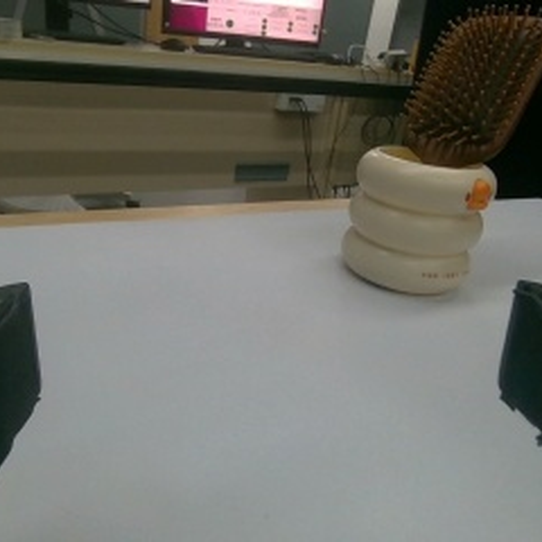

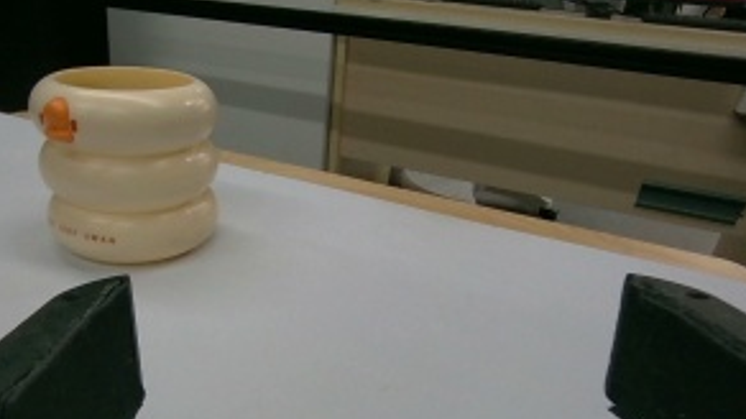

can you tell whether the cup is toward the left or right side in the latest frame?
left

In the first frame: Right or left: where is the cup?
right

